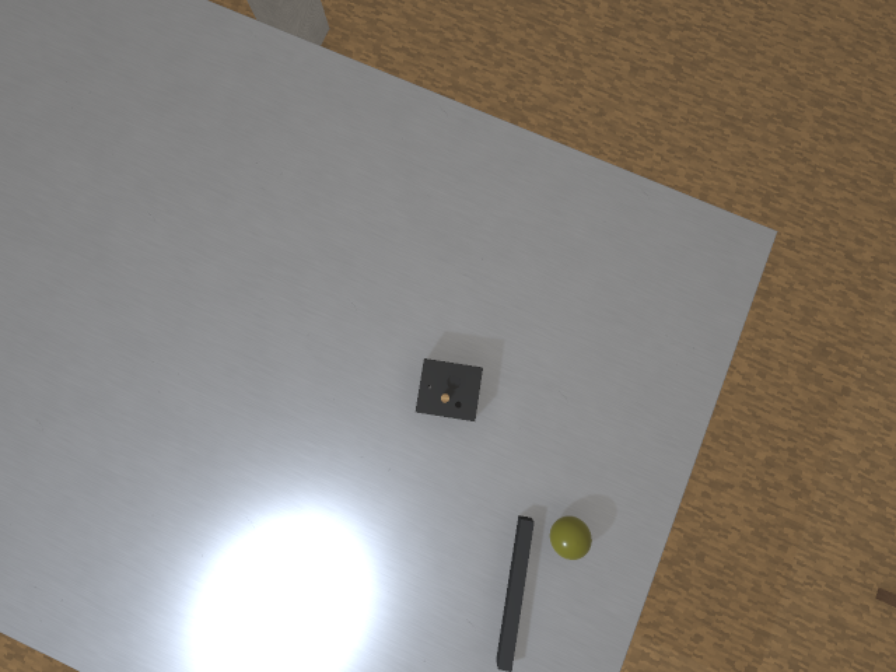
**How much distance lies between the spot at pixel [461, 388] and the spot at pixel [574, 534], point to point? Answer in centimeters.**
25 cm

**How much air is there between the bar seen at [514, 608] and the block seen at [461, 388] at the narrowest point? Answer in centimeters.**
15 cm

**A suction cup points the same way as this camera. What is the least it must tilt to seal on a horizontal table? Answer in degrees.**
8 deg

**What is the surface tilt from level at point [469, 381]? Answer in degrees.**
0 deg

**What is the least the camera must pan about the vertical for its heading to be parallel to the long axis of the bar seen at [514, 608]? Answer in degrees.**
9 deg

